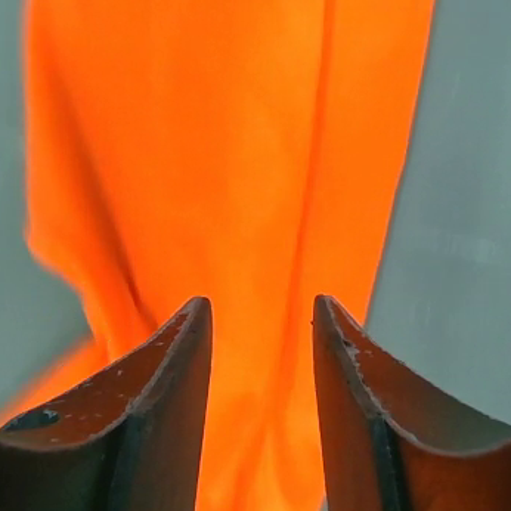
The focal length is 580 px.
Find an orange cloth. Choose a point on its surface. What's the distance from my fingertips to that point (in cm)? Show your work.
Where the fingertips would meet: pixel (261, 308), depth ≈ 14.9 cm
Orange cloth: pixel (228, 24), depth ≈ 25.7 cm
Forward = object depth - fingertip depth = 25.7 - 14.9 = 10.8 cm
Right of the fingertips ≈ -1.8 cm
Down from the fingertips ≈ -11.1 cm
Total distance = √(forward² + right² + down²) = √(10.8² + (-1.8)² + (-11.1)²) = 15.6 cm
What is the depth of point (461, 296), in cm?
26.8
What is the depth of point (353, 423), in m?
0.079
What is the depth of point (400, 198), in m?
0.266
